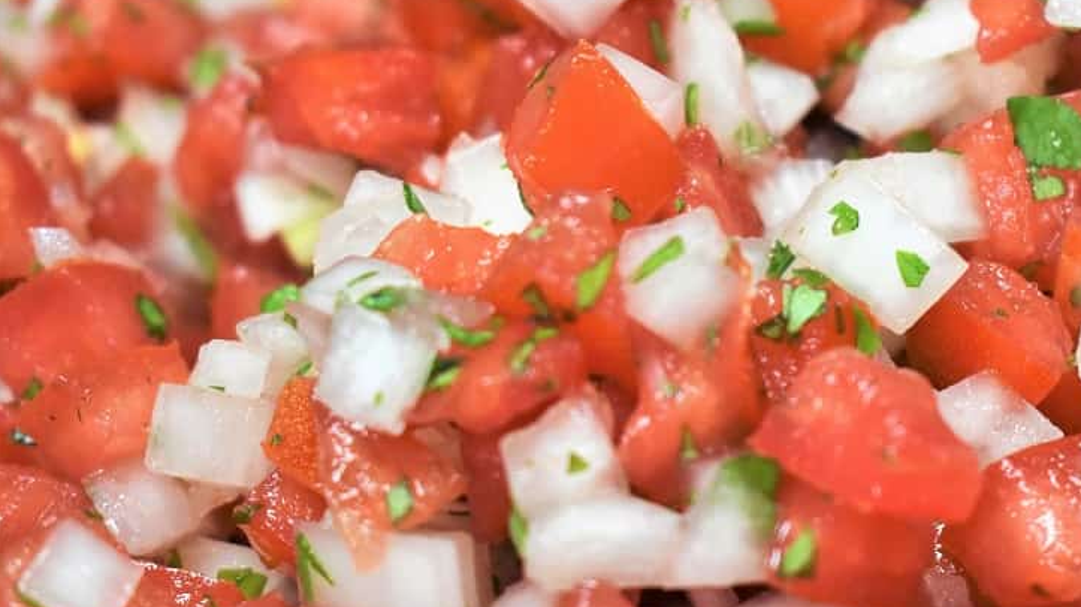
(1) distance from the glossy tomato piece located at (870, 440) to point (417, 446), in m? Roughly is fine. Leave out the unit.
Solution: 0.03
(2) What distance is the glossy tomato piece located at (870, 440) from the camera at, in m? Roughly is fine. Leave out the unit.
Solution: 0.15
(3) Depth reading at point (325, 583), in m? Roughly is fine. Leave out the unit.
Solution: 0.15
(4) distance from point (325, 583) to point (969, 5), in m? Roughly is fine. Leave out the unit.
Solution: 0.06
